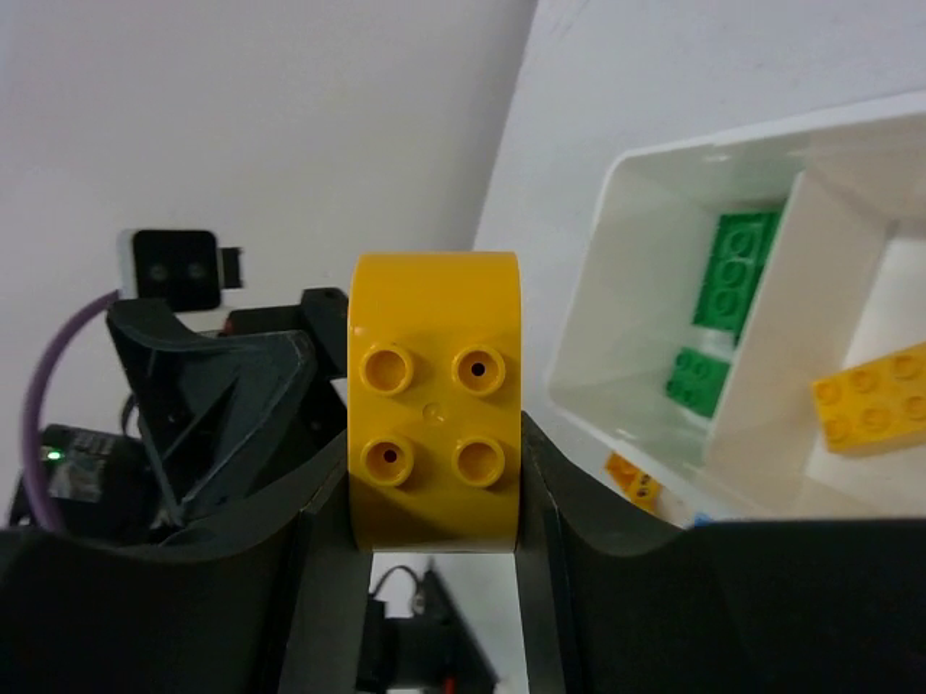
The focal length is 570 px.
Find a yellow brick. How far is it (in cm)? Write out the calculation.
Location: (436, 317)
Endpoints: (434, 255), (434, 550)
Span in the image = 550 - 255 = 295 px
Physical span ≈ 5.4 cm
Depth = focal length · physical span / span in the image = 570 · 5.4 / 295 = 10.4 cm
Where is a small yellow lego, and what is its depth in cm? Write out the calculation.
Location: (870, 404)
Endpoints: (867, 363), (891, 448)
Span in the image = √((891 - 867)² + (448 - 363)²) = 88 px
Physical span ≈ 3.4 cm
Depth = focal length · physical span / span in the image = 570 · 3.4 / 88 = 22.0 cm
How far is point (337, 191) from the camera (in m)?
0.744
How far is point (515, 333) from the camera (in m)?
0.101
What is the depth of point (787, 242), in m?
0.226
